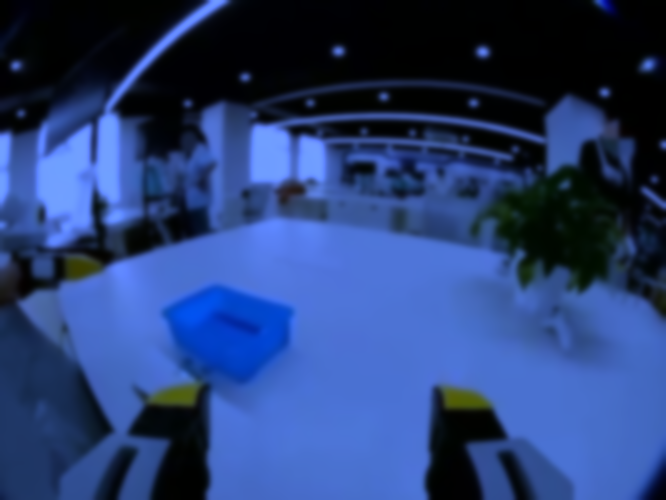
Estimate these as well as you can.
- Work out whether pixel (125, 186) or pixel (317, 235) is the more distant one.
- Pixel (125, 186)
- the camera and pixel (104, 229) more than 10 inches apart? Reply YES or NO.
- YES
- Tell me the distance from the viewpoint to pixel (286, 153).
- 226.6 inches
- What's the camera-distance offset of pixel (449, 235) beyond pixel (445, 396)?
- 59.3 inches
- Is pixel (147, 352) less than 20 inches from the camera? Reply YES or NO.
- YES
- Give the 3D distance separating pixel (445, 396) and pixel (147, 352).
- 14.7 inches
